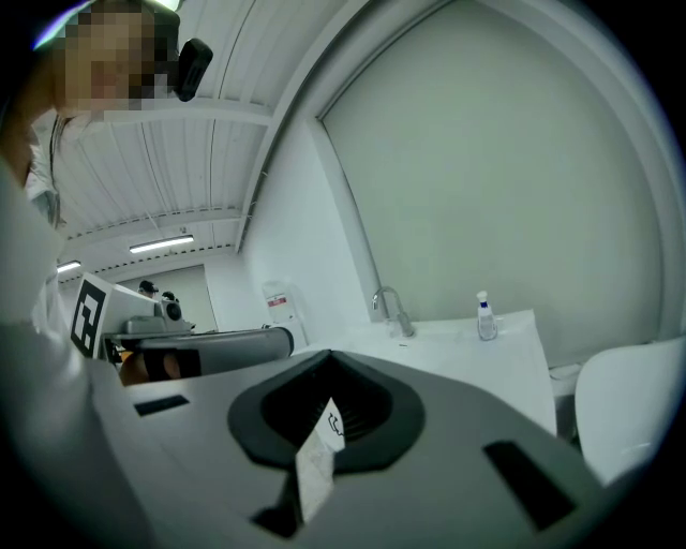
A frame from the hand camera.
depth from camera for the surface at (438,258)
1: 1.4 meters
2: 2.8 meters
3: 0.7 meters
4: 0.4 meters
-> 3
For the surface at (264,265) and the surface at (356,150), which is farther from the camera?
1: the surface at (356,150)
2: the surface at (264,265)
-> 2
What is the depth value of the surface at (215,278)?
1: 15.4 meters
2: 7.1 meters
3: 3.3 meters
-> 3
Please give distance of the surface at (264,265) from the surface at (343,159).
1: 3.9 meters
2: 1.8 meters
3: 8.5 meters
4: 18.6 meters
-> 2
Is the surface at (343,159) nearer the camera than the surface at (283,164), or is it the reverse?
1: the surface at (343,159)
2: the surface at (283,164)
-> 1
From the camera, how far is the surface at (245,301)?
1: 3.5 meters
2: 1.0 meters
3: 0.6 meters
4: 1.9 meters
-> 1
